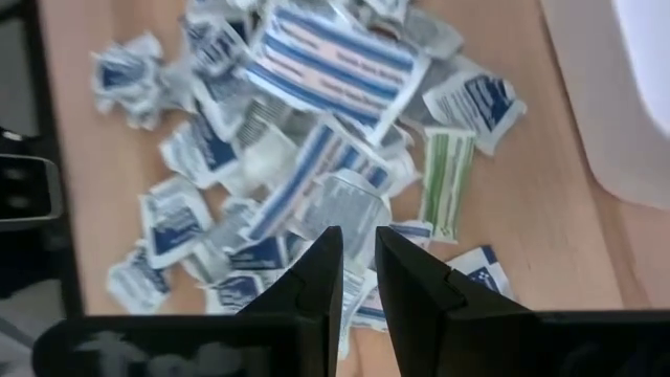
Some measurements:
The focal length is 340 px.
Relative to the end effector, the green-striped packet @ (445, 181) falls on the right.
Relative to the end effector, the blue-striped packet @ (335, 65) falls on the left.
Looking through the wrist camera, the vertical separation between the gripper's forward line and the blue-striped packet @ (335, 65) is 5 centimeters up.
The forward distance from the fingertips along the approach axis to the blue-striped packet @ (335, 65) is 9 centimeters.
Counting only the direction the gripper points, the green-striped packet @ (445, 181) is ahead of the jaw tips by 7 centimeters.
